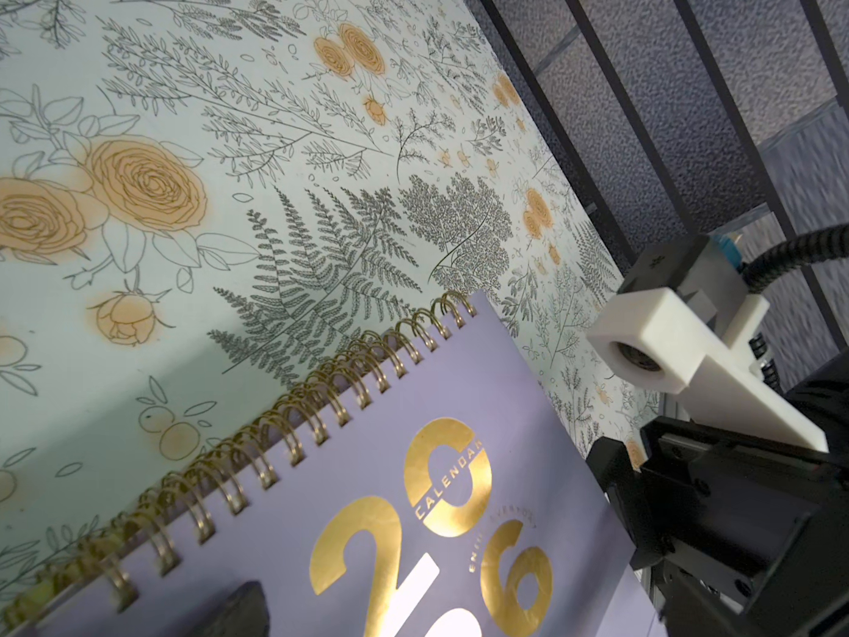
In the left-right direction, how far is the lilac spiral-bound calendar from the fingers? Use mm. Left 10 millimeters.
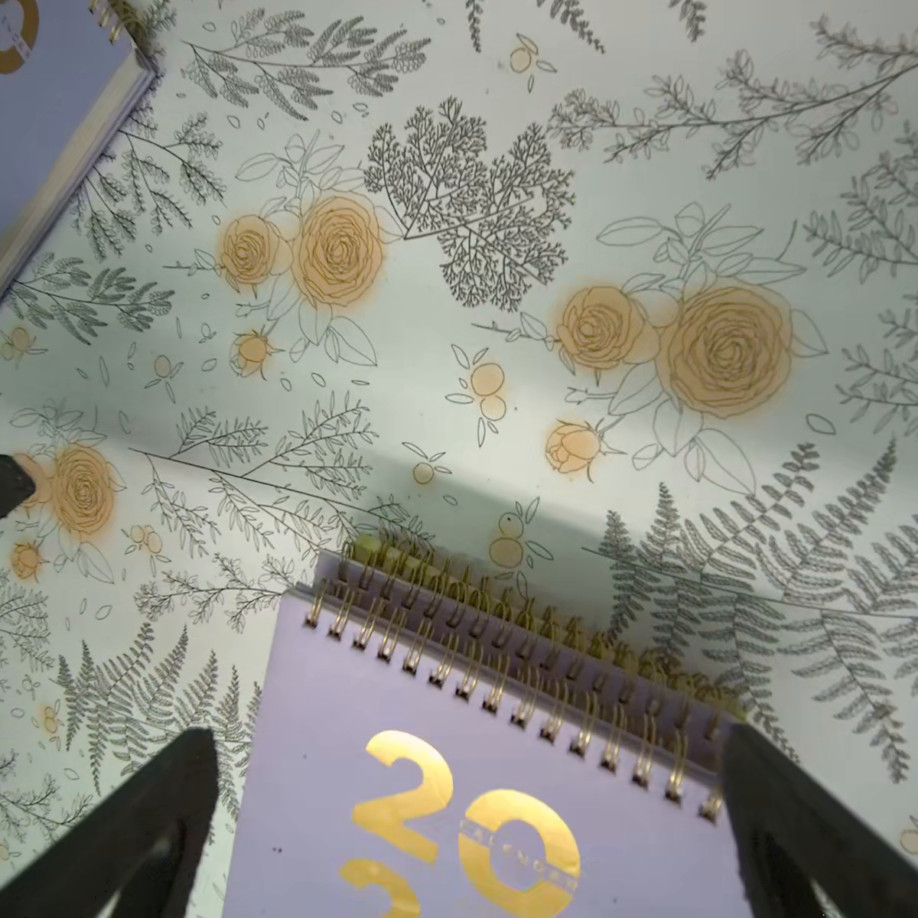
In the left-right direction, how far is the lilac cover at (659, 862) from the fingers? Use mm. Right 53 millimeters.
